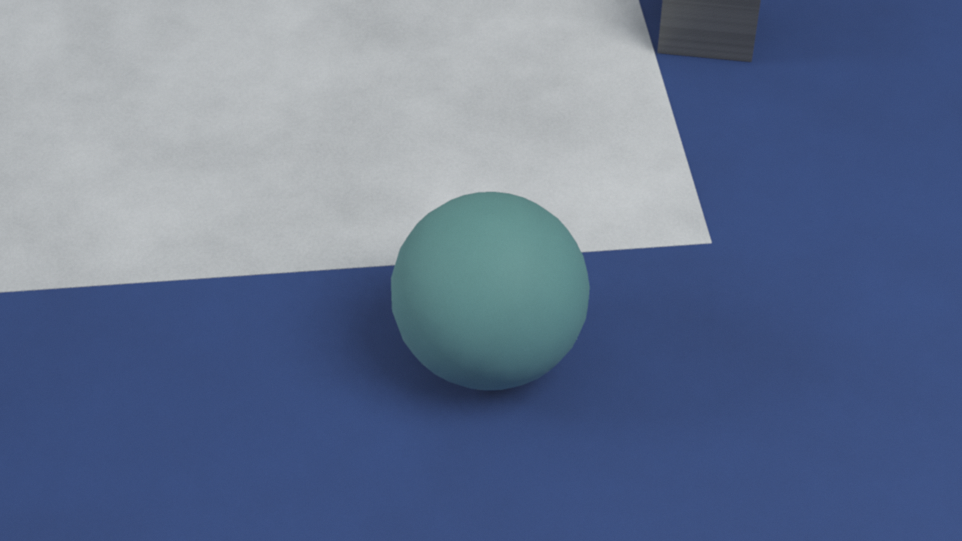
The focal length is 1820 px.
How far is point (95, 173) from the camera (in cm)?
59.8
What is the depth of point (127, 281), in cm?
56.2
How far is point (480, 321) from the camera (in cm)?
49.4
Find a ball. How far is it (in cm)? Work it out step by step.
Location: (490, 291)
Edges: (419, 361), (559, 221)
Apparent span = √((559 - 419)² + (361 - 221)²) = 198 px
Actual span ≈ 5.5 cm
Distance from the camera = focal length × actual span / apparent span = 1820 × 5.5 / 198 = 50.6 cm
